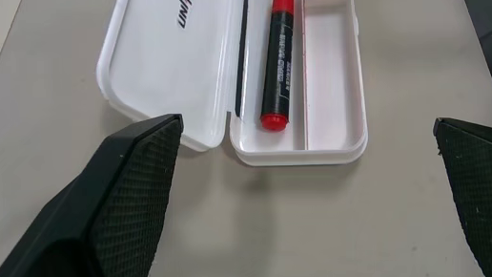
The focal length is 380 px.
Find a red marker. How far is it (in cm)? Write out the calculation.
Location: (277, 80)
Opposite edges: (267, 57), (291, 58)
Size in pixels = sqrt((291 - 267)**2 + (58 - 57)**2) = 24 px
Actual size ~ 1.7 cm
Depth = focal length * actual size / size in pixels = 380 * 1.7 / 24 = 26.9 cm
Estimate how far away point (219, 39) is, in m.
0.27
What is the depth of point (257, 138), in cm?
25.5
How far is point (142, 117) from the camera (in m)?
0.19
